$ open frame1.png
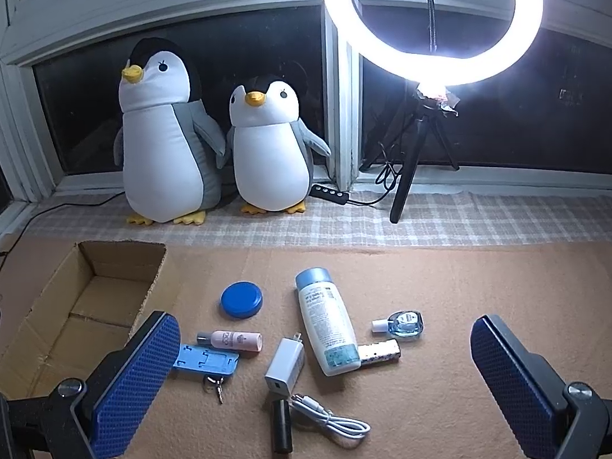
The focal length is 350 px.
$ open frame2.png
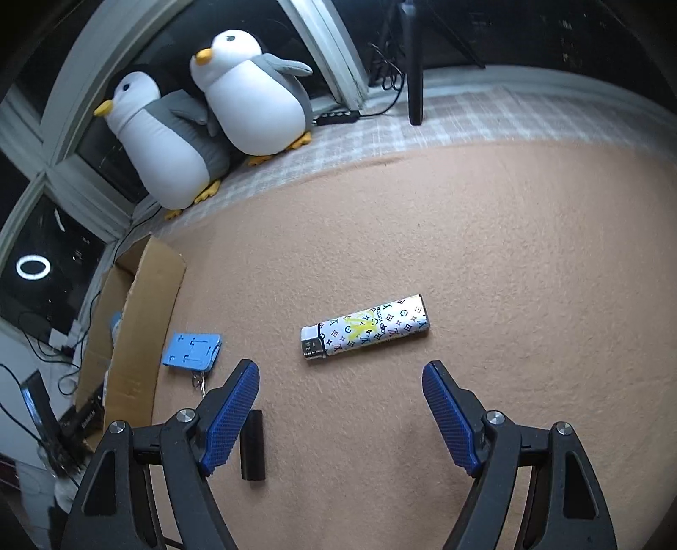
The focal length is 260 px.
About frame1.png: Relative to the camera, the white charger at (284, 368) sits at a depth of 30.1 cm.
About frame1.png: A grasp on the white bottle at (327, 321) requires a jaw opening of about 4.7 cm.
